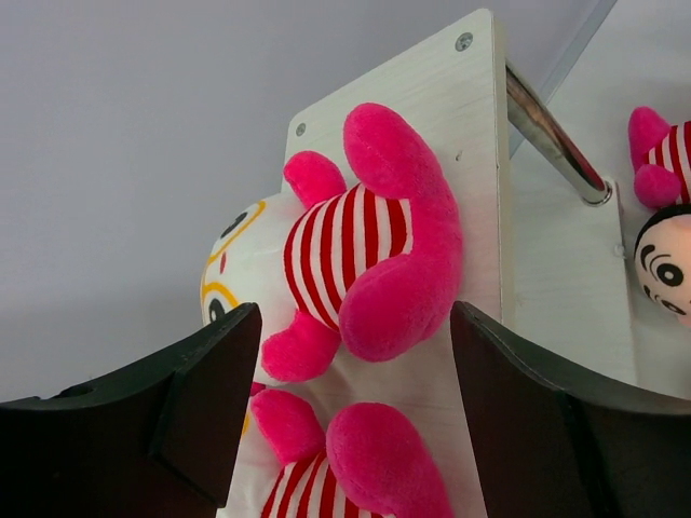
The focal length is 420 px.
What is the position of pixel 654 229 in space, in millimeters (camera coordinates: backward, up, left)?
(-375, 27, -273)

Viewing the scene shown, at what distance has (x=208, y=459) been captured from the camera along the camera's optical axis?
0.100m

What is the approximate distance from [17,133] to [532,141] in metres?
0.413

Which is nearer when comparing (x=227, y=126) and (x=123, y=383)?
(x=123, y=383)

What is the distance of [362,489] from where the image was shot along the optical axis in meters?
0.158

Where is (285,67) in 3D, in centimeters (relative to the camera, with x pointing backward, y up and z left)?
(-40.5, 18.5, 6.3)

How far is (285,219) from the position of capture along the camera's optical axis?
0.230 metres

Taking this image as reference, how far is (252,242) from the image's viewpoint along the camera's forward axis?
0.232 metres

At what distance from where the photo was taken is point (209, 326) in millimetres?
119

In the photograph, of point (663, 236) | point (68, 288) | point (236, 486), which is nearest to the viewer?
point (236, 486)

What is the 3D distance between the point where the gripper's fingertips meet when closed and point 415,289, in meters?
0.031

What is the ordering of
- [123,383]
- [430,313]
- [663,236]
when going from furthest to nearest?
1. [663,236]
2. [430,313]
3. [123,383]

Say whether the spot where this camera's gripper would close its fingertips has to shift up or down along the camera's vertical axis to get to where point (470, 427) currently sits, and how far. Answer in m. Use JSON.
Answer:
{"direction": "down", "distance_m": 0.031}

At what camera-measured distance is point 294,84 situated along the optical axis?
417 mm

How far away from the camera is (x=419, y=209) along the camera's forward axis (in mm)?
187

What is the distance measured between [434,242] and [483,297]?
49mm

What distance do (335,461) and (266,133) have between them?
13.73 inches

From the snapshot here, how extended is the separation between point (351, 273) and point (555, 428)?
12.8 cm

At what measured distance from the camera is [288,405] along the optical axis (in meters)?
0.211

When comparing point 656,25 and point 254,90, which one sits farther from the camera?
point 656,25

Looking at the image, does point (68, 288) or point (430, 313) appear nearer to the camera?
point (430, 313)

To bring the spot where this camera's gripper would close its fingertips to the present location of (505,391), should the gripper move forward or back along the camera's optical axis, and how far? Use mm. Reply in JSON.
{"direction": "back", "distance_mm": 55}

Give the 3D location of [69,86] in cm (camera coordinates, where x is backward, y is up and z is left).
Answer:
(-33.1, 13.7, 22.3)

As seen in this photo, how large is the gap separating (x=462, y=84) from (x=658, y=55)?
0.413 m

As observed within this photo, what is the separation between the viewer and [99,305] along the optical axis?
0.435m

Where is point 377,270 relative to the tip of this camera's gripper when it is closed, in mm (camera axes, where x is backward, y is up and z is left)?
(-18, 15, -9)
